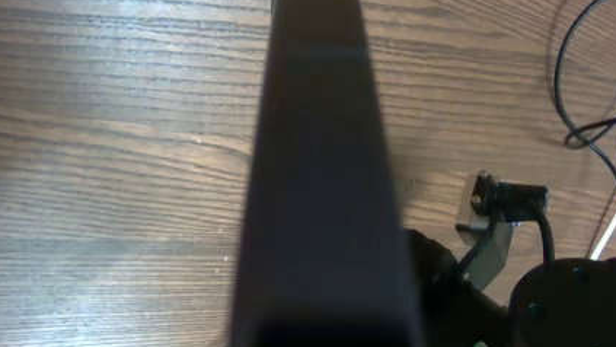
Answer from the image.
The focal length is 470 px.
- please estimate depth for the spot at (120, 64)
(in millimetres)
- 261 millimetres
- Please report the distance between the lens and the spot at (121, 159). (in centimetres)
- 27.6 centimetres
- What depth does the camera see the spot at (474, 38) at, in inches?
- 15.3 inches
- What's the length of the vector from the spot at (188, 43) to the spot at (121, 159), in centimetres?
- 7.8 centimetres
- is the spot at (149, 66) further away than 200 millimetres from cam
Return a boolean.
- True
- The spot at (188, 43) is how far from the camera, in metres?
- 0.277 metres
